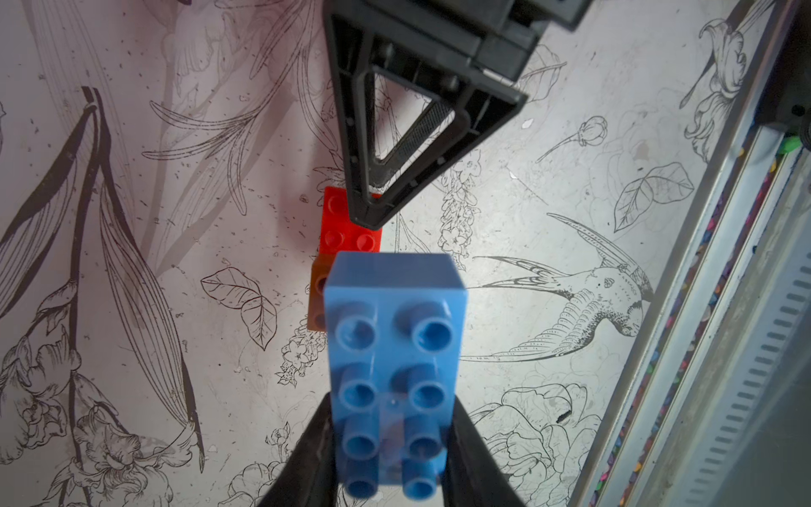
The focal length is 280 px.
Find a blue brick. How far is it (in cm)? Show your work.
Position in the image: (395, 333)
Edge pixels: (330, 375), (456, 377)
Apparent size = √((456 − 330)² + (377 − 375)²) = 126 px
Actual size ≈ 3.1 cm
Depth = focal length × actual size / apparent size = 280 × 3.1 / 126 = 6.9 cm
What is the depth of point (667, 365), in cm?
24.7
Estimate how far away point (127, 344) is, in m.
0.209
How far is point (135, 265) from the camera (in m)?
0.199
